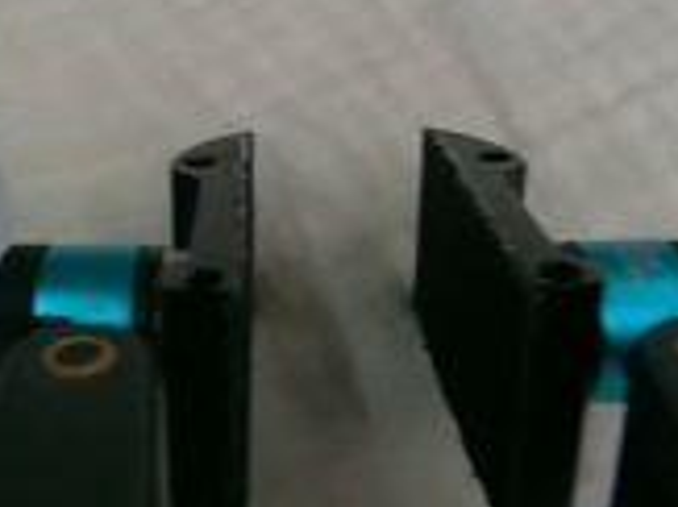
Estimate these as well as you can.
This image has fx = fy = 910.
Quick one: the surface at (667, 10) or the surface at (497, 205), which is farther out from the camera?
surface at (667, 10)
Find the distance between the surface at (143, 110) and the camera. I need it in cm. Number only.
12.0
Straight-line distance, the surface at (667, 10) to the surface at (497, 205)? I need it in cm. Number only.
5.8
Give me the range from the camera to the surface at (480, 176). I need it in cm. Number only.
9.2
From the camera's point of view, is the surface at (659, 459) or the surface at (135, 114) farther away?
surface at (135, 114)
camera to the surface at (526, 434) distance pls
I need it in cm. Number only.
7.9
